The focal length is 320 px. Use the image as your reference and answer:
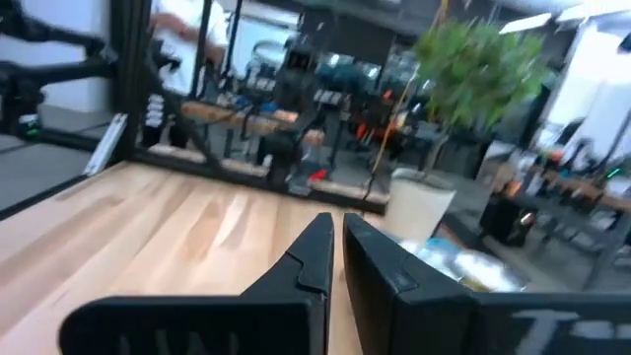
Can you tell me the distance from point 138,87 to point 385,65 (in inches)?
138.27

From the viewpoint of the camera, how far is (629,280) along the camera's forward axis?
2743mm

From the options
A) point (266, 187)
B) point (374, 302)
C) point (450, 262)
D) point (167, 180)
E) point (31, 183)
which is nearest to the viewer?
point (374, 302)

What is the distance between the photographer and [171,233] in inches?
19.38

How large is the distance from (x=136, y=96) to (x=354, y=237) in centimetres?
87.7

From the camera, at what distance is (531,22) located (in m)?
4.12

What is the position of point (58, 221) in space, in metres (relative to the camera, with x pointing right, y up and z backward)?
(-0.361, -0.067, -0.452)

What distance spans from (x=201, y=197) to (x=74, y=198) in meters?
0.21

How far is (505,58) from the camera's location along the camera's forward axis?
0.55m

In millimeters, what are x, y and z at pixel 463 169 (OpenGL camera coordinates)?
(2202, 80, -4651)

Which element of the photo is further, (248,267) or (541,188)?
(541,188)

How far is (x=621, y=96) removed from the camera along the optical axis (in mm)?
3977

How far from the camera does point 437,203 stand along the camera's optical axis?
25.30 inches

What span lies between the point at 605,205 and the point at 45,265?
3.81 metres

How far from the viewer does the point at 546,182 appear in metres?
3.29

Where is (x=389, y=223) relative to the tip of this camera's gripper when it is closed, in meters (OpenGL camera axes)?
(0.157, -0.086, -0.584)

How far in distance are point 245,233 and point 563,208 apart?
3535 mm

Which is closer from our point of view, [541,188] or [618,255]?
[618,255]

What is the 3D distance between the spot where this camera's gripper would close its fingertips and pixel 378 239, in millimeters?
26

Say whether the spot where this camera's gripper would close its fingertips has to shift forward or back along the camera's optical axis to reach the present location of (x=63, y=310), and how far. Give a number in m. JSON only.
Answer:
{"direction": "forward", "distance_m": 0.209}

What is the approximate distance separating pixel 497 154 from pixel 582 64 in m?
1.52

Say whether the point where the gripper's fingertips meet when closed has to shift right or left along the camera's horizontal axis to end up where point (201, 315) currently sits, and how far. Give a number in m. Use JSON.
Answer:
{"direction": "left", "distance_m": 0.022}

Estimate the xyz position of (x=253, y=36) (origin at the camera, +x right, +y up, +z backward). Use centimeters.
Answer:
(-64.9, 152.7, -355.4)

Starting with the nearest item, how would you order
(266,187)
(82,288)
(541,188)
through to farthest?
(82,288) → (266,187) → (541,188)

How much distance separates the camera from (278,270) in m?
0.07

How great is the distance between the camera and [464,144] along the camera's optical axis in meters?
4.60

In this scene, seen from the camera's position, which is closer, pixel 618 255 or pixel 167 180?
pixel 167 180
